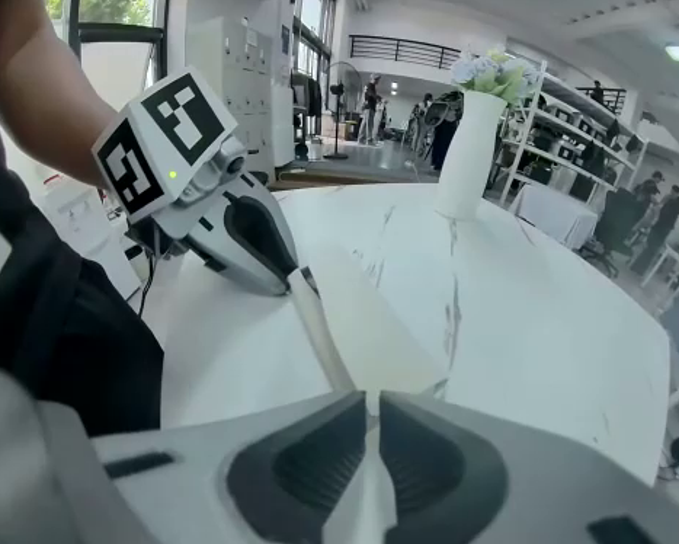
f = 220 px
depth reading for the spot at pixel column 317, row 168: 289 centimeters
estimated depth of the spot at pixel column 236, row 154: 16 centimeters
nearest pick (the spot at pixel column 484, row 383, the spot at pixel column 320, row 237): the spot at pixel column 484, row 383
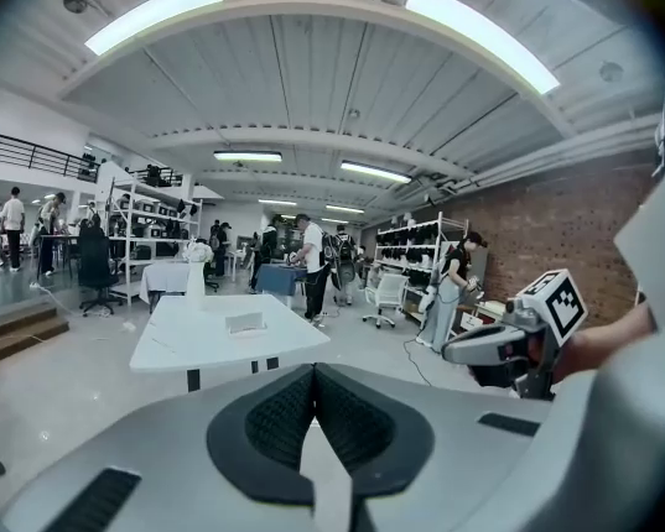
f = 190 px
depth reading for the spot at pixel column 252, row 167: 398 centimeters
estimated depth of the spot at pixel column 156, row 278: 182 centimeters
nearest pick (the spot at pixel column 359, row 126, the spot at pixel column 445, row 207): the spot at pixel column 359, row 126
